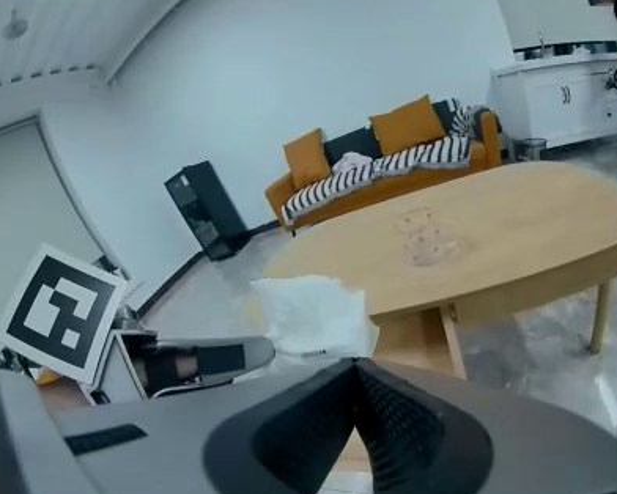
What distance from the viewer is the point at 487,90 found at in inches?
55.26

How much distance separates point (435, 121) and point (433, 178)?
592mm

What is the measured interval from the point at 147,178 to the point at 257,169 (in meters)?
1.512

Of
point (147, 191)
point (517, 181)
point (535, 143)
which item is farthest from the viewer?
point (147, 191)

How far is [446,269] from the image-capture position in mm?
367

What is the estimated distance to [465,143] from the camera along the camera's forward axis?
3.990 feet

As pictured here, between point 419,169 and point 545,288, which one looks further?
point 419,169

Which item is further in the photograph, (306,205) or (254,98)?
(254,98)

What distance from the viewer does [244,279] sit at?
78.05 inches

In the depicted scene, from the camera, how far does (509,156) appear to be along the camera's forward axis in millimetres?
1572

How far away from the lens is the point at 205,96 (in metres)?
2.168

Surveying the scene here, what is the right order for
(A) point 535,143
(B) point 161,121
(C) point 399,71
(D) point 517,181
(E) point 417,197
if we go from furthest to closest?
(B) point 161,121, (C) point 399,71, (A) point 535,143, (E) point 417,197, (D) point 517,181

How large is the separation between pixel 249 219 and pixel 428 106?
2180 millimetres

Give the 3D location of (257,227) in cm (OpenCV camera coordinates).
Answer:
(-60.4, -22.9, 282.8)

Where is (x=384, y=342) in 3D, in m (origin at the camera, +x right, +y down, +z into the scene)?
(0.145, 0.191, 0.435)

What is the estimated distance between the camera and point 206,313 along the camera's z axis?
1.788 meters

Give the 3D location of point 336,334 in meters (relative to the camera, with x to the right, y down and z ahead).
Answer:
(0.021, 0.072, 0.188)

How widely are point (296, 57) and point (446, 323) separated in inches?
90.88

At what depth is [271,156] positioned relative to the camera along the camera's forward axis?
2318mm

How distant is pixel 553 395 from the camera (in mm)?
348

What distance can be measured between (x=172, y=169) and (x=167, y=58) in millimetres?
1237

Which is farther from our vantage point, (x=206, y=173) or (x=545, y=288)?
(x=206, y=173)

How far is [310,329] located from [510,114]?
2.174 meters
